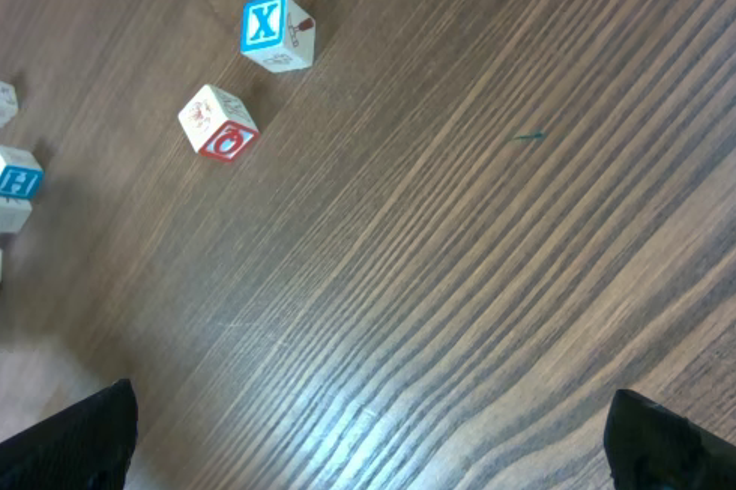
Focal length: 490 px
**Question:** to reach the blue-marked cube located at column 277, row 23 do the jaws go right? (Y/N)
**Answer:** N.

**Question:** What distance is the blue-marked cube located at column 277, row 23 from the camera at in cm?
**Answer:** 26.1 cm.

**Question:** Looking at the wrist feed, should the fingers be moved up or down to point at the blue-marked cube located at column 277, row 23?
**Answer:** Up.

